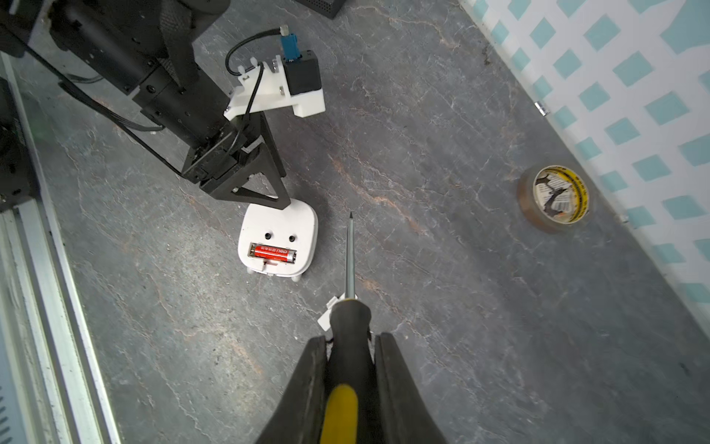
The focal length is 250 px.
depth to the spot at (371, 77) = 0.412 m
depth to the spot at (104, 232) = 0.337 m
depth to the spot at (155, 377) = 0.303 m
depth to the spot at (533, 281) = 0.356 m
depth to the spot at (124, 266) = 0.328 m
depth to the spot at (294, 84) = 0.228 m
